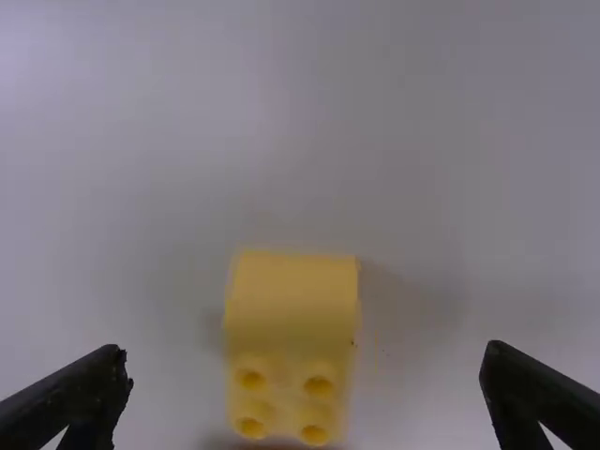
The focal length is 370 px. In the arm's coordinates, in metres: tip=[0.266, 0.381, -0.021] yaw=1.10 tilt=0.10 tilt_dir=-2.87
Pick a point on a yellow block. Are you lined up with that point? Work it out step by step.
Yellow block: pixel (292, 328)
Going straight down, the gripper lands at: (303, 364)
Offset right in the image ≈ -0.001 m
Offset up in the image ≈ 0.016 m
Image right, in the arm's axes = (cos(yaw), sin(yaw)) = (cos(1.10), sin(1.10)) = (0.454, 0.891)
Image up, in the arm's axes = (-sin(yaw), cos(yaw)) = (-0.891, 0.454)
Move = offset right · image right + offset up · image up = -0.001 · (0.454, 0.891) + 0.016 · (-0.891, 0.454) = (-0.015, 0.006) m
Goal = tip + move = (0.266, 0.381) + (-0.015, 0.006) = (0.251, 0.387) m
Distance to move = √((-0.015)² + 0.006²) = 0.016 m
Lined up (within 0.02 m)? 0.016 < 0.02, so yes
